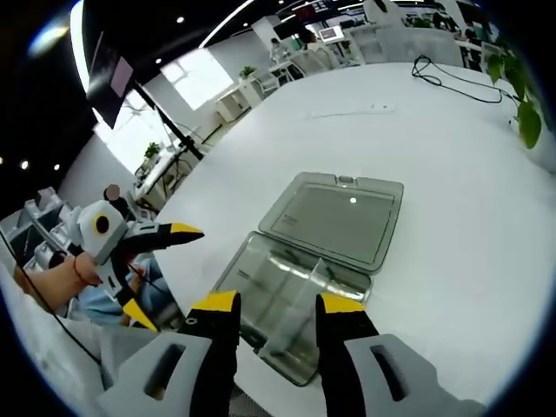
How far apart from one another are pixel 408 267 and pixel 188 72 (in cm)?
572.5

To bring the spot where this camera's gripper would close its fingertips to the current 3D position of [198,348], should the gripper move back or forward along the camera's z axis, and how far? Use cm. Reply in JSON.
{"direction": "back", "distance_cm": 7.6}

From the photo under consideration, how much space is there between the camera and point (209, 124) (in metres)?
4.38

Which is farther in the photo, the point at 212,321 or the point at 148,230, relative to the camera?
the point at 148,230

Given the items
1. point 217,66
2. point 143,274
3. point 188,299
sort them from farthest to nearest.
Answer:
point 217,66 → point 143,274 → point 188,299

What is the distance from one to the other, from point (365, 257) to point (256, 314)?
14.9 centimetres

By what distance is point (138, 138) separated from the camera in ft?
10.57

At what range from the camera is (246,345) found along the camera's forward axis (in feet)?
0.61

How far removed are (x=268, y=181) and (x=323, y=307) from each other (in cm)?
31.0

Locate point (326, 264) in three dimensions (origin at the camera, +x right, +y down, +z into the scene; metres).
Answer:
(0.047, 0.051, 0.172)

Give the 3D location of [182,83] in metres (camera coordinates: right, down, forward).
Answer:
(-2.575, -3.437, 3.502)

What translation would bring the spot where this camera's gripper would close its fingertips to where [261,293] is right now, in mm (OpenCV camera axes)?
(-27, 44, 99)

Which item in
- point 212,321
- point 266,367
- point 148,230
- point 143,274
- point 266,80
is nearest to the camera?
point 212,321

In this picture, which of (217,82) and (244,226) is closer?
(244,226)

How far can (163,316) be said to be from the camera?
75.4 cm

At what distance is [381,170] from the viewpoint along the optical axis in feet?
0.80

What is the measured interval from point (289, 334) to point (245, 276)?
4.06 inches

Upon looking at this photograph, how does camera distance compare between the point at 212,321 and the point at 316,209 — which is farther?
the point at 316,209

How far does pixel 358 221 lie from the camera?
19.6 centimetres

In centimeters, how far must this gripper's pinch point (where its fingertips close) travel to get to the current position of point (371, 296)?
10.0

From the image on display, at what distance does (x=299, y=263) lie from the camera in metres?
0.22

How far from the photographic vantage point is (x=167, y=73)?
3.12 metres

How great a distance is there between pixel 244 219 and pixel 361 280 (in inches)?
9.58

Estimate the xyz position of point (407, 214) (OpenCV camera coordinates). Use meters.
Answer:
(0.159, 0.002, 0.186)

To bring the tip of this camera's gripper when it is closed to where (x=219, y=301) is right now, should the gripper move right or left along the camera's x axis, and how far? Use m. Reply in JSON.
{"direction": "left", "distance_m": 0.036}

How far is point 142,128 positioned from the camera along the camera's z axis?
10.529 feet

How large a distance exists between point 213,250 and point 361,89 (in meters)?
0.63
